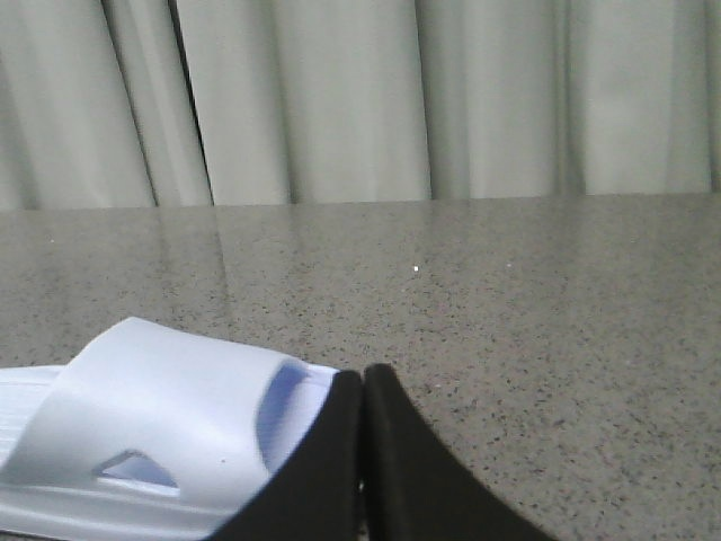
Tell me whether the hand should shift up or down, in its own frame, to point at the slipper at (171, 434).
down
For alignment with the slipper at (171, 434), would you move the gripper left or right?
left
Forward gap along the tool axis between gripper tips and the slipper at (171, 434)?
about 70 mm
